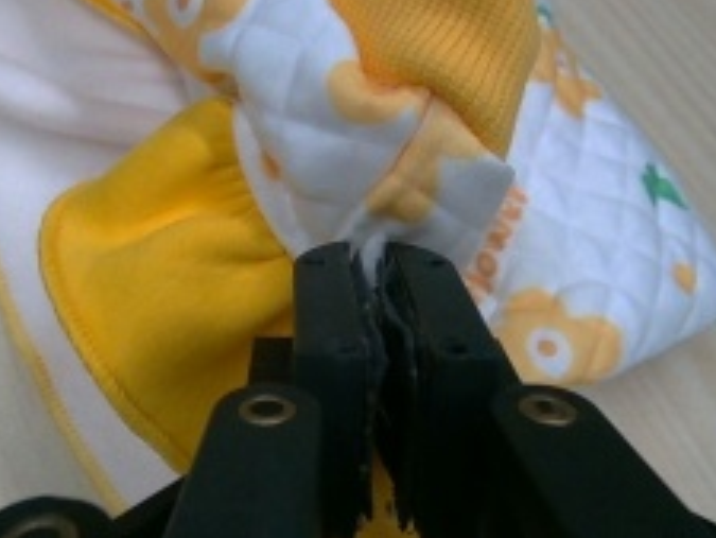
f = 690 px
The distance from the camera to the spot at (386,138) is 0.094m.
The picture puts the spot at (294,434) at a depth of 0.066m.
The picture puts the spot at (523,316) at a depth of 0.139m.
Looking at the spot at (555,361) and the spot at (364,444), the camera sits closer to the spot at (364,444).
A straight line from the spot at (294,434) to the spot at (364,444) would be 0.014m long.
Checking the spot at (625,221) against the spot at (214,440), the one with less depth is the spot at (214,440).
